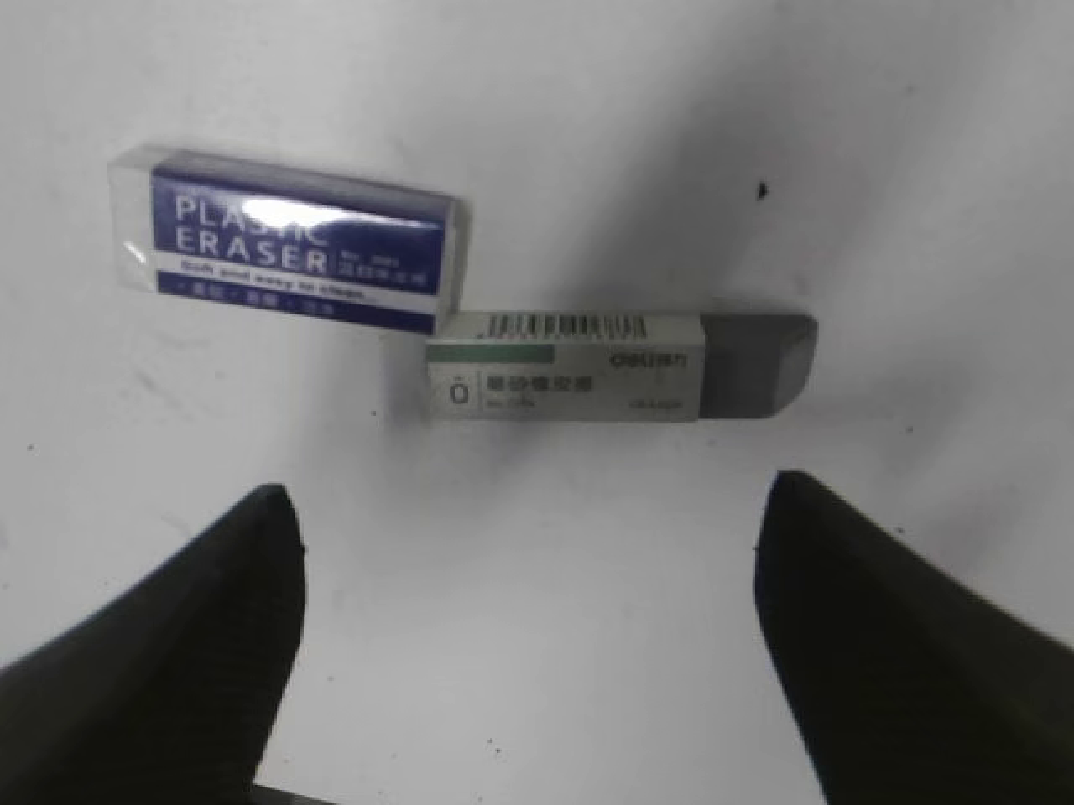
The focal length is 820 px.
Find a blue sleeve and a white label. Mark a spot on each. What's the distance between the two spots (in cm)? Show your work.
Blue sleeve: at (294, 240), depth ≈ 12.6 cm
White label: at (621, 371), depth ≈ 13.9 cm
Gap in the image plane ≈ 5.5 cm
Depth gap = 13.9 - 12.6 = 1.3 cm
Total distance = sqrt(gap in the image plane^2 + depth gap^2) = sqrt(5.5^2 + 1.3^2) = 5.7 cm
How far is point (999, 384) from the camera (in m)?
0.147
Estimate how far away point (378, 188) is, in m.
0.128
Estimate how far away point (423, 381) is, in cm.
14.9
